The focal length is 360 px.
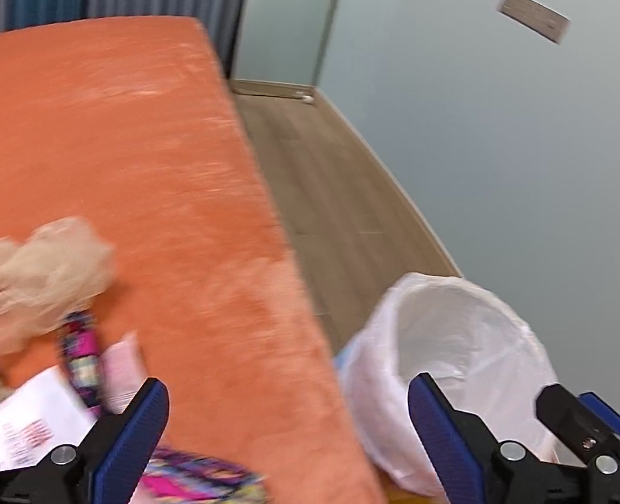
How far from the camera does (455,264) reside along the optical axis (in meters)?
1.201

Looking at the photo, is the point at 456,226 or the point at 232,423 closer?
the point at 232,423

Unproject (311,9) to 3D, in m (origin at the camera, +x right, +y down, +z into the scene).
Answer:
(0.031, -1.361, 1.714)

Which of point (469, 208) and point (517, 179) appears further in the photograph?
point (469, 208)

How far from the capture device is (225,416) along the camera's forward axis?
258 millimetres

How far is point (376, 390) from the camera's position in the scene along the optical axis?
28.7cm

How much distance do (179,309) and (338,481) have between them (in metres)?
0.205

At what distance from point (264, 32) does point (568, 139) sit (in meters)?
1.610

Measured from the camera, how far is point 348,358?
39.0 cm

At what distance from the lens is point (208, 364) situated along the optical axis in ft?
0.936

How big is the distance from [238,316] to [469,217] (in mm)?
1018

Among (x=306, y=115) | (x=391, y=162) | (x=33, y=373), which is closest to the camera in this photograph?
(x=33, y=373)

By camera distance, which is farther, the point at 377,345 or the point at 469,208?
the point at 469,208

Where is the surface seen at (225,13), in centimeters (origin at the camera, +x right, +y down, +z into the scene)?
(-41.5, -125.7, 157.3)

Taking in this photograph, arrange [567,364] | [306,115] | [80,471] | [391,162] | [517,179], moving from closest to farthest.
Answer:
[80,471], [567,364], [517,179], [391,162], [306,115]

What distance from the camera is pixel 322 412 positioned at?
28.7cm

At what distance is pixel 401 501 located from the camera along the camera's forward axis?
439mm

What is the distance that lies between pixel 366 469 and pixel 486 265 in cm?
97.7

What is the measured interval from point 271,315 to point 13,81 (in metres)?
0.811

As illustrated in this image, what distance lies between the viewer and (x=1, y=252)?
0.766 ft

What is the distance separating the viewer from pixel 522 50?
2.748ft

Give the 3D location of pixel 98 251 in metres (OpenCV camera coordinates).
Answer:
(-0.179, -0.003, 0.272)

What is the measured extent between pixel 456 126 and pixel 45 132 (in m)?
1.181
